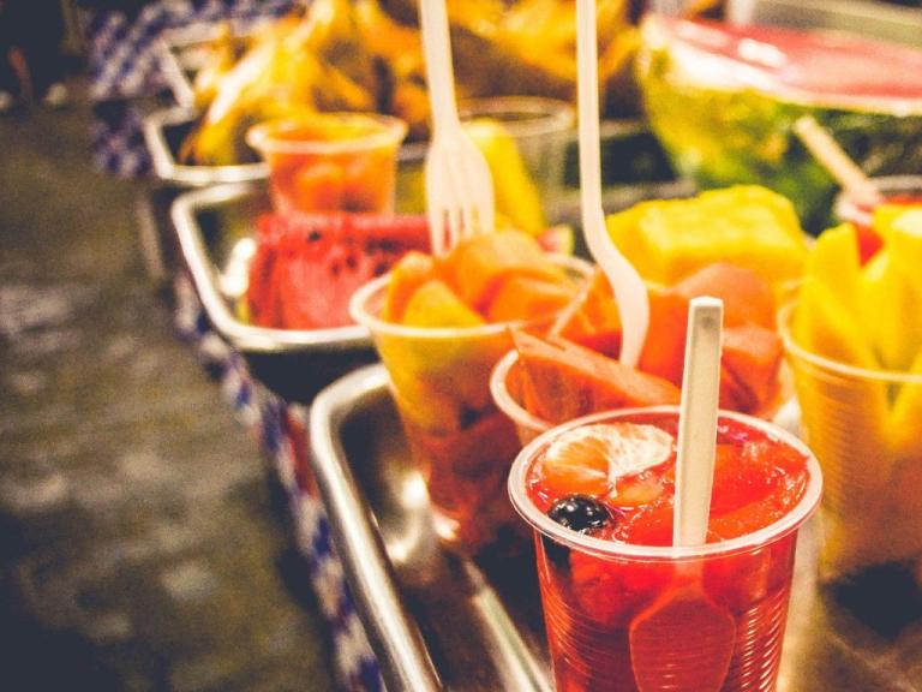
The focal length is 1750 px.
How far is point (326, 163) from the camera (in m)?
0.902
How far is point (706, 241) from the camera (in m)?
0.671
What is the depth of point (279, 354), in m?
0.807
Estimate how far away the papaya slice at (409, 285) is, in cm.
65.5
